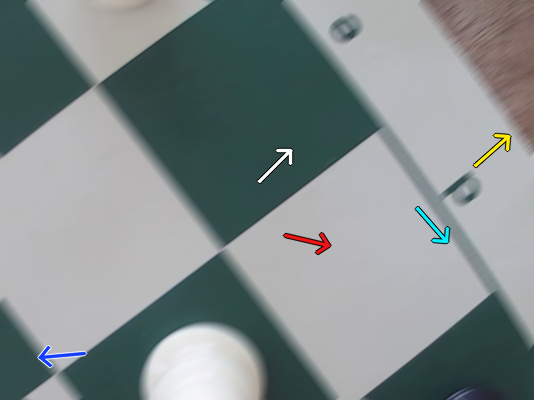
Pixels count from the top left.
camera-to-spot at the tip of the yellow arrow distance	14.7cm.
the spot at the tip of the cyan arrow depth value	14.5cm.
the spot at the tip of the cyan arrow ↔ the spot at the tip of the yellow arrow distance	2.4cm.
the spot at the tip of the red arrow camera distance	14.3cm.
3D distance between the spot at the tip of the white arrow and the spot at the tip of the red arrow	1.8cm.
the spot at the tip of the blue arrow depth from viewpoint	13.8cm.
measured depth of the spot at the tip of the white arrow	14.3cm.
